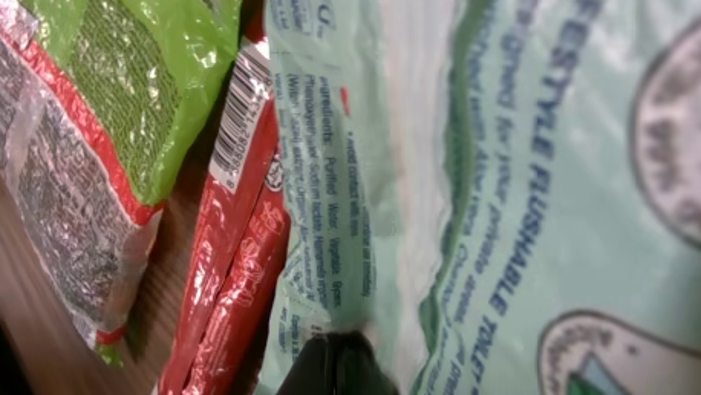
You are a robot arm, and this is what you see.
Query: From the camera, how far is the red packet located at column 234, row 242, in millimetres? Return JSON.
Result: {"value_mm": 117}
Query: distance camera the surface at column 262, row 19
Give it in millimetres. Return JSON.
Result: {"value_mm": 103}
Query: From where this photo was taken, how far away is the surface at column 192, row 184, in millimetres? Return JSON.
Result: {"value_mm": 146}
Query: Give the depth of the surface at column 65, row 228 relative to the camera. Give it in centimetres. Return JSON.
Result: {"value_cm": 17.0}
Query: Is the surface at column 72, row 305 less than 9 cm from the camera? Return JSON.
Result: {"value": false}
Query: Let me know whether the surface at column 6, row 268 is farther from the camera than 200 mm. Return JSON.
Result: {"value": true}
